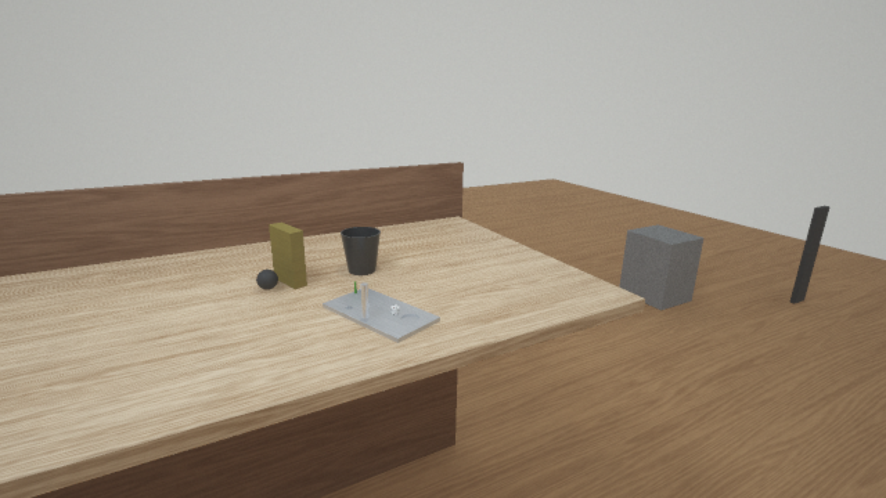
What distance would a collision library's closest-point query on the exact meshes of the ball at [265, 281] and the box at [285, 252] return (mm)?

Roughly 15 millimeters.

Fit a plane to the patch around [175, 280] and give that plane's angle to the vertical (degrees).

Roughly 90 deg.

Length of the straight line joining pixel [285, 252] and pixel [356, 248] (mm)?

Roughly 138 millimeters.

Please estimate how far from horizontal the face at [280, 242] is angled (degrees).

Roughly 90 deg.

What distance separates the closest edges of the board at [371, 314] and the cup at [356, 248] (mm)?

Roughly 80 millimeters.

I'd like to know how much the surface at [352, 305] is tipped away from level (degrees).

Roughly 1 deg.

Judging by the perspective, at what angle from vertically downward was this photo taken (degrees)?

Roughly 71 deg.

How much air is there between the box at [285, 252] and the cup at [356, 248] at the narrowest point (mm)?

Roughly 88 millimeters.

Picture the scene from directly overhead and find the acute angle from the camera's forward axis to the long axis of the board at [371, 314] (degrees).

Roughly 50 deg.

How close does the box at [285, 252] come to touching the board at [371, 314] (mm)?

Roughly 103 millimeters.

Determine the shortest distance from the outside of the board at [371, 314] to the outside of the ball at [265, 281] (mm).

Roughly 128 millimeters.

